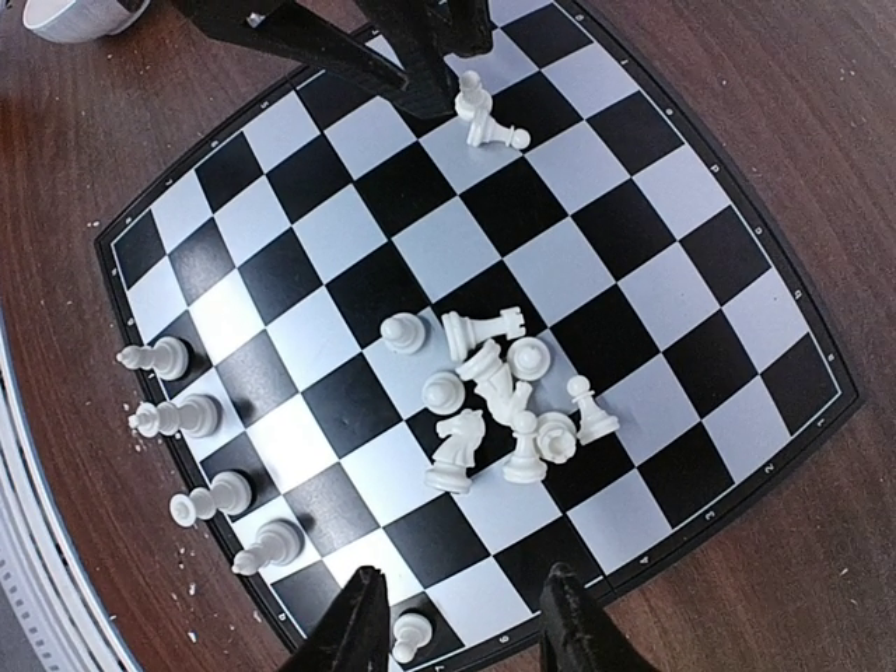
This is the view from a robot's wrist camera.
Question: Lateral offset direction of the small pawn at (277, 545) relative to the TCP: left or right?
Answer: left

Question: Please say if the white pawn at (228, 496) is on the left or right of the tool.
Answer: left

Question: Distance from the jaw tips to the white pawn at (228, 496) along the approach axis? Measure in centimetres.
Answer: 6.9

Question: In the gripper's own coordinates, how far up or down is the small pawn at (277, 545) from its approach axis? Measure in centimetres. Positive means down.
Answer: 6.0

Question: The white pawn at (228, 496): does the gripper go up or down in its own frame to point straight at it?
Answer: down

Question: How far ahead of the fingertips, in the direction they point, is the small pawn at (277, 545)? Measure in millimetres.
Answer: 59

